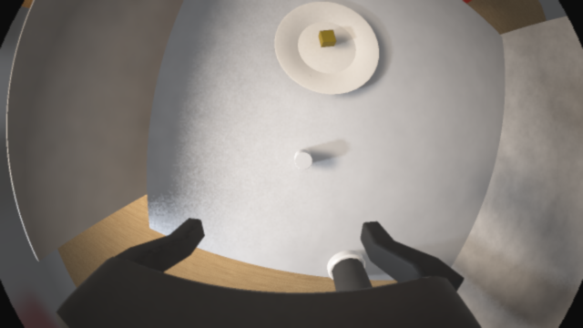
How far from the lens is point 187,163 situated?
1.212 ft

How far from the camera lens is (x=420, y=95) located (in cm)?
33.0

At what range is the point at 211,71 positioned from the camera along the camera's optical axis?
13.02 inches

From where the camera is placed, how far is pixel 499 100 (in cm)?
31.4

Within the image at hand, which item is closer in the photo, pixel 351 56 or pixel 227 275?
pixel 351 56

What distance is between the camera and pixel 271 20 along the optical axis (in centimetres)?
30.8

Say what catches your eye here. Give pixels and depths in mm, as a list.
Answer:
- block (327, 38): 288 mm
- cylinder (303, 159): 324 mm
- plate (329, 61): 321 mm

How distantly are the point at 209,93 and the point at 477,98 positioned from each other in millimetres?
648

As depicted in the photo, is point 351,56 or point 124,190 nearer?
point 351,56

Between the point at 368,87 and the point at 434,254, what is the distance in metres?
0.494

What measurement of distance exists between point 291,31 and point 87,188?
1.977 feet

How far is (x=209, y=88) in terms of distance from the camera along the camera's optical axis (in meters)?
0.338

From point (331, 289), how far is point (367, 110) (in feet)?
5.002

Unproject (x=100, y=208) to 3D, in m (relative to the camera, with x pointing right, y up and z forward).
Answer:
(-0.533, -0.123, 0.347)

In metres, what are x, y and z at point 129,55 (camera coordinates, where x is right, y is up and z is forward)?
(-0.437, 0.294, 0.338)

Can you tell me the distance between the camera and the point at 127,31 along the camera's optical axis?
292 mm

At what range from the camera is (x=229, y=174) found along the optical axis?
0.372m

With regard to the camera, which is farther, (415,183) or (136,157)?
(136,157)
